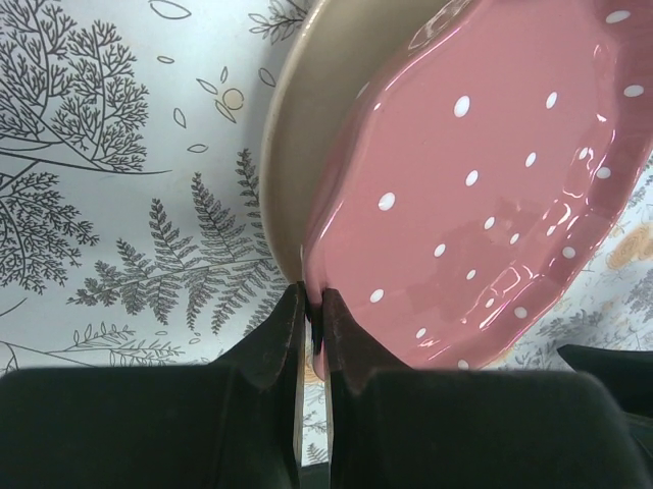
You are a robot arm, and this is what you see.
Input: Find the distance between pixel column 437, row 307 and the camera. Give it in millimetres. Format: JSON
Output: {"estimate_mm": 191}
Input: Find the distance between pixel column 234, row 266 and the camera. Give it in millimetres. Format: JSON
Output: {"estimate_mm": 177}
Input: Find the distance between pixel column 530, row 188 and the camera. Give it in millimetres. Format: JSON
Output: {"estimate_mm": 177}
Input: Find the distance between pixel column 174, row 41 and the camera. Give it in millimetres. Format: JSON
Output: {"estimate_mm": 122}
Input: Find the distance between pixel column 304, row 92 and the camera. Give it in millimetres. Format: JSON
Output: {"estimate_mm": 136}
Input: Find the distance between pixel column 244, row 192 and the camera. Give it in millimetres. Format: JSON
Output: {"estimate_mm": 160}
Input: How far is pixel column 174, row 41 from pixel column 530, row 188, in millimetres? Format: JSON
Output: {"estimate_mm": 154}
